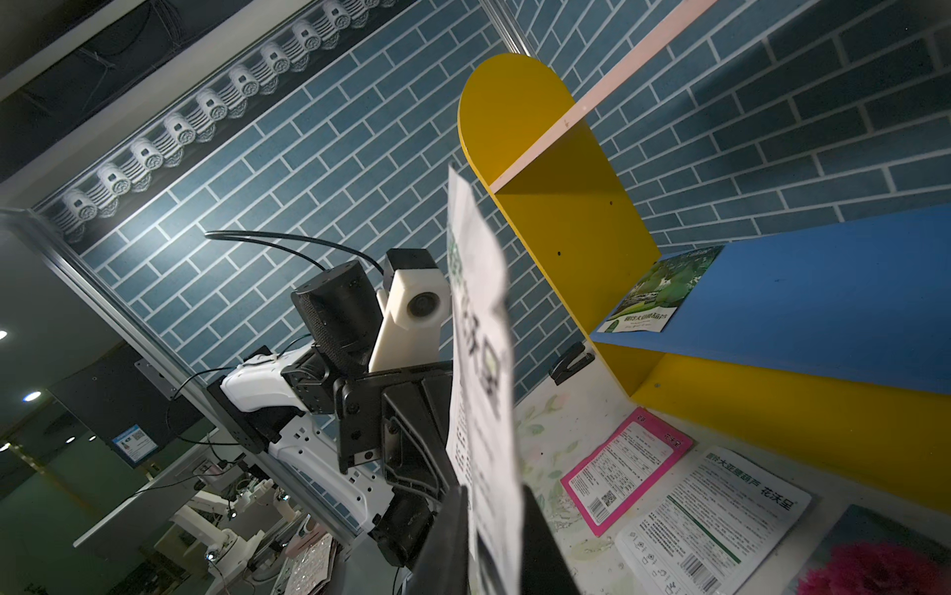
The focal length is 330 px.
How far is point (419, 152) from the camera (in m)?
0.77
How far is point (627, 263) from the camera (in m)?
0.56
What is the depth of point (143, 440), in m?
0.74
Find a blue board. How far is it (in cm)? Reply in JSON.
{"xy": [830, 300], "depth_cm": 30.2}
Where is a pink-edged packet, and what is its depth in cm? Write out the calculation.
Position in the image: (612, 478)
Endpoints: (578, 509), (667, 424)
Size in pixels = √((667 - 578)² + (509 - 424)²) = 123 px
True size ≈ 17.4 cm
Depth = focal length × true size / size in pixels = 330 × 17.4 / 123 = 46.7 cm
